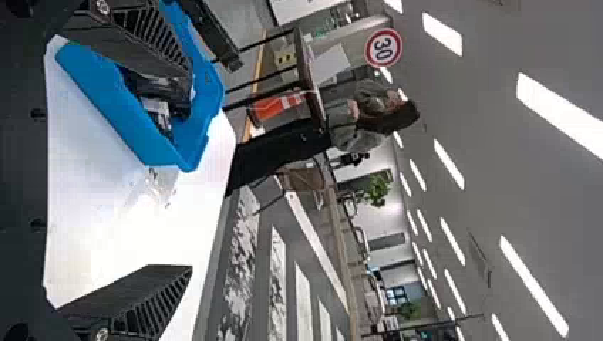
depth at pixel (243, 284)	230.6 centimetres.
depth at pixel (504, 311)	443.7 centimetres.
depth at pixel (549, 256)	315.8 centimetres.
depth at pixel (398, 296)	774.0 centimetres.
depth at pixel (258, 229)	291.6 centimetres.
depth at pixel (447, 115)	459.7 centimetres.
